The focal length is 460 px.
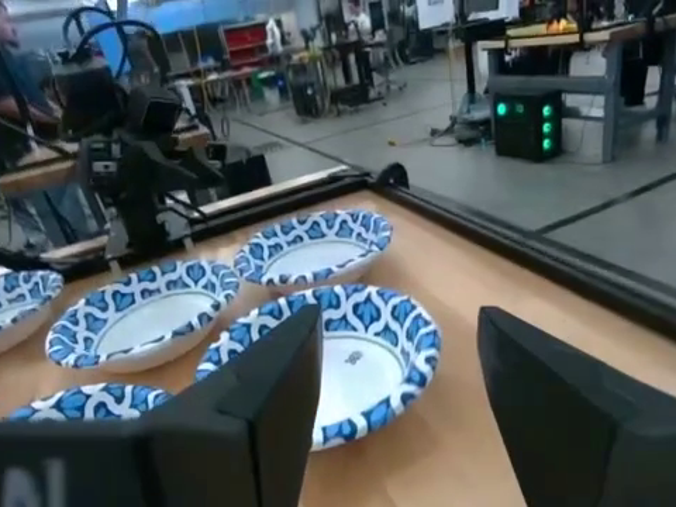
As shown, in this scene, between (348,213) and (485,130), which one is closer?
(348,213)

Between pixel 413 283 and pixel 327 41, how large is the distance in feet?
19.09

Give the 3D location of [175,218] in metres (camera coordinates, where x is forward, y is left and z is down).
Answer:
(0.750, 0.261, -0.056)

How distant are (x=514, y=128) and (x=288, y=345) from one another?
176.86 inches

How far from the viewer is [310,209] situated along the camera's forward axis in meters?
0.79

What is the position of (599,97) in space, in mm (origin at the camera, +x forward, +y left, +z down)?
(4139, -2468, -1470)

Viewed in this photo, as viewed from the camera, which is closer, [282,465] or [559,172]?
[282,465]

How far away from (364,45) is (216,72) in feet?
6.29

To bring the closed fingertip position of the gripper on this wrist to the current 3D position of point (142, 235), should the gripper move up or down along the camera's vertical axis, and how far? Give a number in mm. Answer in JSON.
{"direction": "up", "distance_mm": 45}

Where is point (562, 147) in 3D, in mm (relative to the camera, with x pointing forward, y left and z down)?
(4191, -2134, -1009)

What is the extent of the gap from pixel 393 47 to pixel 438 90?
2.776ft

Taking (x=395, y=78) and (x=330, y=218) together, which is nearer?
(x=330, y=218)

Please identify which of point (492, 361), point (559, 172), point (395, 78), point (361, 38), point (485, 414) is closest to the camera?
point (492, 361)

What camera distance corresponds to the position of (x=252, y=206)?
32.36 inches

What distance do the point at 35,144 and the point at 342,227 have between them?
84.34 inches

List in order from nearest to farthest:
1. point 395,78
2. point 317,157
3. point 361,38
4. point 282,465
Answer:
point 282,465 → point 317,157 → point 361,38 → point 395,78

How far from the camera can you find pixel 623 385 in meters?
0.07

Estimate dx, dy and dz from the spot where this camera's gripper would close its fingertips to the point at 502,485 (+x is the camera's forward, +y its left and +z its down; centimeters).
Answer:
(15.6, -8.1, 11.9)

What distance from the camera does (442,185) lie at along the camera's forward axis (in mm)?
3993

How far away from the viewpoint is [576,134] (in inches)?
173.28

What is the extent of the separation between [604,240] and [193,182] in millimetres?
2801

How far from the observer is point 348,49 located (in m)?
5.86

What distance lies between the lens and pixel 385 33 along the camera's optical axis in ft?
19.18

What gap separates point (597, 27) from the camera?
3.67 m

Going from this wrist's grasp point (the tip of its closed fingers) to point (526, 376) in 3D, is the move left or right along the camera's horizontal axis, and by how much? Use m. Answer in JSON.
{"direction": "right", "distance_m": 0.018}

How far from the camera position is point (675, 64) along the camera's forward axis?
3.81 m

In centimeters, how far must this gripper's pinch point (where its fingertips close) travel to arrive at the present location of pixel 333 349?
30.4
